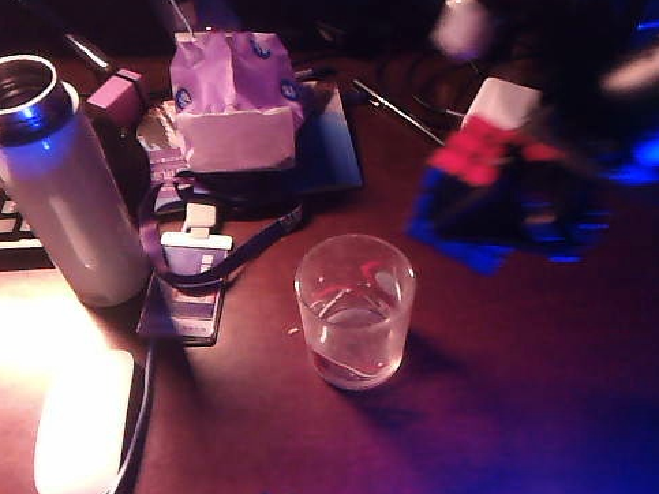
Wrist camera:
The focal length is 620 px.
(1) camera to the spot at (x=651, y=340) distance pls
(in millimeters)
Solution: 477
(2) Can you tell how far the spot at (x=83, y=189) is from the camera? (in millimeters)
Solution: 419
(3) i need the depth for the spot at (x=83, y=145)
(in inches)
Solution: 16.0
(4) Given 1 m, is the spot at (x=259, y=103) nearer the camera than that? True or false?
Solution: true
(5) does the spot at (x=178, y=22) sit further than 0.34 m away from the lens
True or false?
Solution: true
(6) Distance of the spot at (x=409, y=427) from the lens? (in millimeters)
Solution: 439
